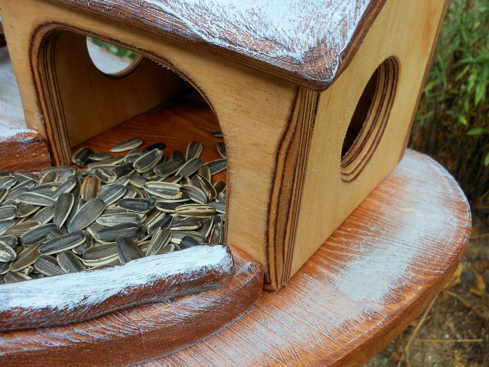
I want the one farther from the camera, the circular cutout @ (369, 119) or the surface at (488, 141).
surface at (488, 141)
Which of these is closer to the viewer: the sunflower seed @ (62, 243) or the arched opening @ (138, 142)?
sunflower seed
Along the optical axis, what's the offset from the surface at (62, 293) to the surface at (136, 239) (centimetres)? Round it. Just the number.
5
Report the depth value at the surface at (48, 180). (Unit: centimetres) Round it. Just the number.
24
I need the actual distance from the surface at (136, 239) to the arched opening @ (138, 142), not the on-screen one. (Unit: centimetres) Round it. Just the number.
7
